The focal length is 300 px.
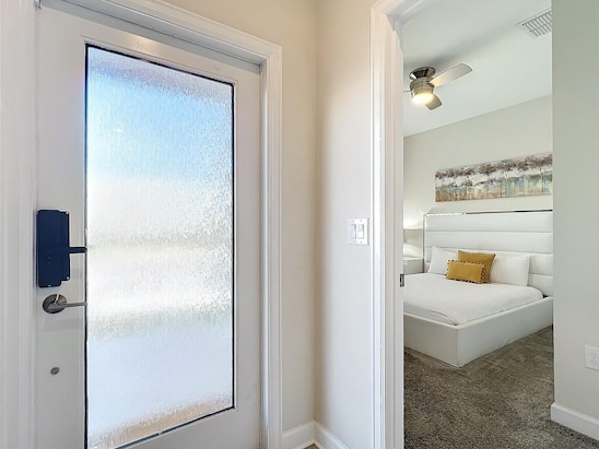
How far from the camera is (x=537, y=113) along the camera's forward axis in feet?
12.8

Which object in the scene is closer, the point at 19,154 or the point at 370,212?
the point at 19,154

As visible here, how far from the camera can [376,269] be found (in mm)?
1280

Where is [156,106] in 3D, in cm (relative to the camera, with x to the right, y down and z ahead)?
(-60, -49, 125)

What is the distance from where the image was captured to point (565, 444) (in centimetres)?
165

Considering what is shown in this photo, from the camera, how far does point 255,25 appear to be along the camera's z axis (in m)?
1.43

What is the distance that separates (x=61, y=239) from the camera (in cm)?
102

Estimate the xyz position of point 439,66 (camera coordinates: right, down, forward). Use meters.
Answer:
(1.42, -1.60, 3.11)

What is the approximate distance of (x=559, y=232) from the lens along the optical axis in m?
1.83

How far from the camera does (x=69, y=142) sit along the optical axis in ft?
3.46

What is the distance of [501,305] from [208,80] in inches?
123

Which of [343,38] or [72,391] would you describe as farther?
[343,38]

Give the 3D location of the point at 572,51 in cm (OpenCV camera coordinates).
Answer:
(157, -100, 179)

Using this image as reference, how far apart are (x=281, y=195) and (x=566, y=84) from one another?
1812mm

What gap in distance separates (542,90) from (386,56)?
364 cm

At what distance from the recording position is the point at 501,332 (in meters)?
2.81

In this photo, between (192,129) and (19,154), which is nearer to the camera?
(19,154)

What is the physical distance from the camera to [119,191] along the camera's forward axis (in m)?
1.16

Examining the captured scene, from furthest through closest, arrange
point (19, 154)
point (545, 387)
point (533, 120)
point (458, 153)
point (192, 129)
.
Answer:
point (458, 153) > point (533, 120) > point (545, 387) > point (192, 129) > point (19, 154)

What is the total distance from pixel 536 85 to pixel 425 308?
119 inches

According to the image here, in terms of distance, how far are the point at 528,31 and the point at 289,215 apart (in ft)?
8.69

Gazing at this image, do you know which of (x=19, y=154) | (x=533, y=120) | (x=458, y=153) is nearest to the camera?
(x=19, y=154)

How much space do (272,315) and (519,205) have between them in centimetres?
403
